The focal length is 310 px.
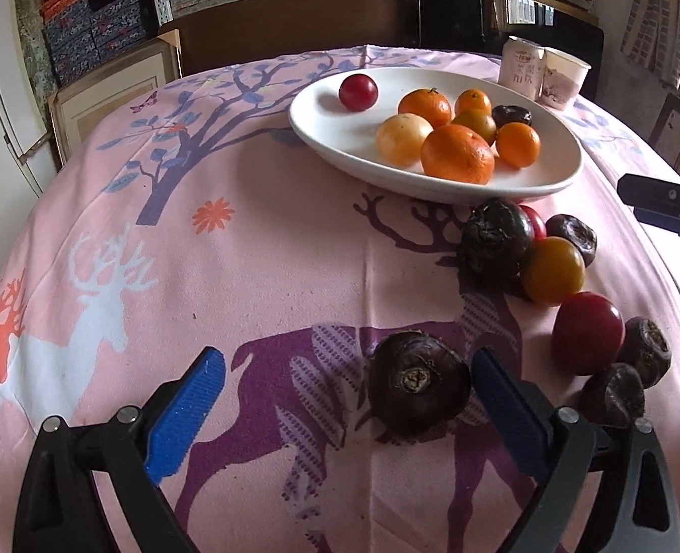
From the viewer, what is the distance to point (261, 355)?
5.45 inches

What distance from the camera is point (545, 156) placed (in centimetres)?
21.4

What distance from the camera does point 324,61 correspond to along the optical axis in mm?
396

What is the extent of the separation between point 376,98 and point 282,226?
0.180 m

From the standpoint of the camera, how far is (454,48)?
32.74 inches

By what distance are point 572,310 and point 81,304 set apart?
0.922ft

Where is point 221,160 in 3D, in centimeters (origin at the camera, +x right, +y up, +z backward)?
(-10.3, 9.8, -23.9)

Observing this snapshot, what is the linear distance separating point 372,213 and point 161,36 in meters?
1.124

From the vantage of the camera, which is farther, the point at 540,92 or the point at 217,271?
the point at 540,92

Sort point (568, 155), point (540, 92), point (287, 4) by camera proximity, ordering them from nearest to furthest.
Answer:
point (568, 155) → point (540, 92) → point (287, 4)

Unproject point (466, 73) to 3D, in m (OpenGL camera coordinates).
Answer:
(0.199, 0.319, -0.382)

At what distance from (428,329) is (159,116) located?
1.431 feet

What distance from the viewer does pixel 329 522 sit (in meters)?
0.093

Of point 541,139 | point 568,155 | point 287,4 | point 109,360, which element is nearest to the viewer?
point 109,360

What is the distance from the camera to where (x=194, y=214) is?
7.89 inches

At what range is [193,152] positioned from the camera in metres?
0.257

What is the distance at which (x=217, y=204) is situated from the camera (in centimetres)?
20.5

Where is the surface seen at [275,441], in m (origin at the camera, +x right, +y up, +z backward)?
(-0.027, -0.069, -0.115)

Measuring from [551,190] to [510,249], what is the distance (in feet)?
0.203

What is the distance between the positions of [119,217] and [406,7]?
113.7cm

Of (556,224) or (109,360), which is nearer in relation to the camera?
(109,360)

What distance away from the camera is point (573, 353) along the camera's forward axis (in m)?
0.105
